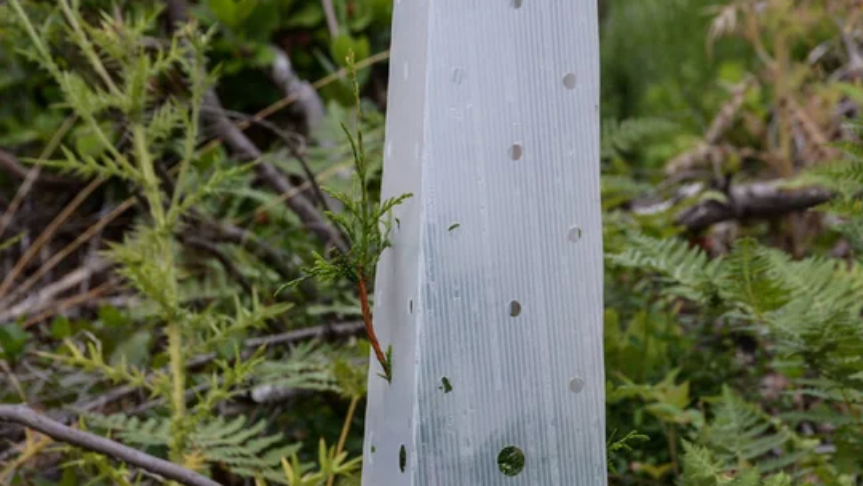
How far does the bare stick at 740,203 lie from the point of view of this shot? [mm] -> Roughly 1312 mm.
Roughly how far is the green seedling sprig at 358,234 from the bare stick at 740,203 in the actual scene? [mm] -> Roughly 592 mm.
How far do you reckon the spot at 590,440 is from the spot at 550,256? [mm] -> Roughly 93 mm.
